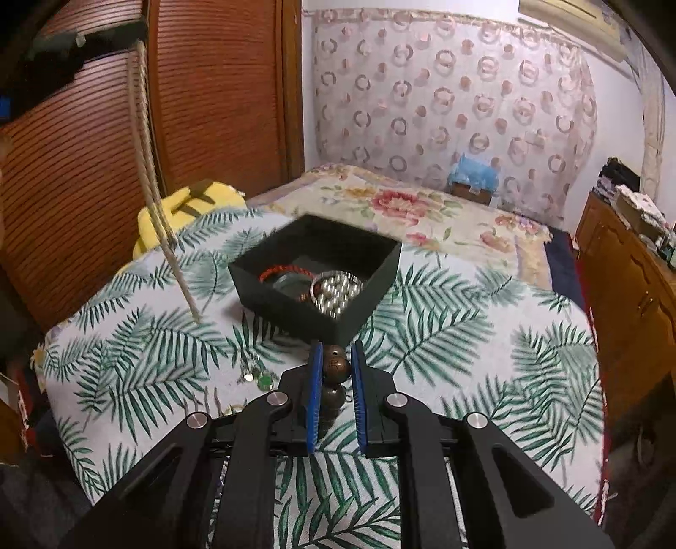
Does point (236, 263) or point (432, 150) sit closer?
point (236, 263)

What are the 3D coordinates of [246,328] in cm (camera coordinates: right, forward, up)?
(-9.1, 25.0, -4.4)

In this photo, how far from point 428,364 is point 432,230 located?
0.85 meters

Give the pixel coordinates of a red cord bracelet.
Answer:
(287,269)

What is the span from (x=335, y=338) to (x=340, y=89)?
2.24 metres

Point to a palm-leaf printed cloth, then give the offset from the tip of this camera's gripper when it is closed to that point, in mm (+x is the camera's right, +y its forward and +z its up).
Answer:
(444, 338), offset (105, 108, -15)

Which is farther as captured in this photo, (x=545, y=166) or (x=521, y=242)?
(x=545, y=166)

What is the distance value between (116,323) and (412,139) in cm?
210.0

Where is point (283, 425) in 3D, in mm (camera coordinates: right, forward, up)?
(-16, 71, -43)

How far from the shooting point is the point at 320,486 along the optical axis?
14.1cm

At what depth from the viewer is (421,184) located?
193.1cm

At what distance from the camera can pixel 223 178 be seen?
0.99 metres

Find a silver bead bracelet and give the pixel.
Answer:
(335, 291)

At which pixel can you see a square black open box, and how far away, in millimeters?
[338, 320], 188 millimeters

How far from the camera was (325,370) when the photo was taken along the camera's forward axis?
0.372ft

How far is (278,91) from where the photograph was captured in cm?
102.5

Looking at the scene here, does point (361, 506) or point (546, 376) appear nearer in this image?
point (361, 506)

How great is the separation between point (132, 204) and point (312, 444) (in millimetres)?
1003

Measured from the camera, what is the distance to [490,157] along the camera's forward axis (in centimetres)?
152.7

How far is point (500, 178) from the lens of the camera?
5.116ft

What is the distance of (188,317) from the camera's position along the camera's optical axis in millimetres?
261
